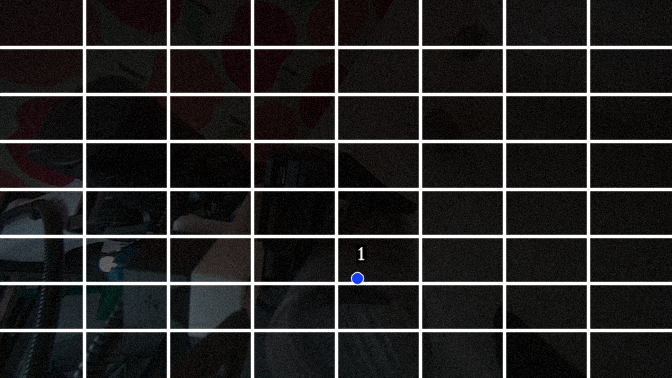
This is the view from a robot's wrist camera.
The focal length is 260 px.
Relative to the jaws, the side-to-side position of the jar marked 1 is 0.5 centimetres left.
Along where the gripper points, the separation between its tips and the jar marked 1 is 0.9 centimetres.
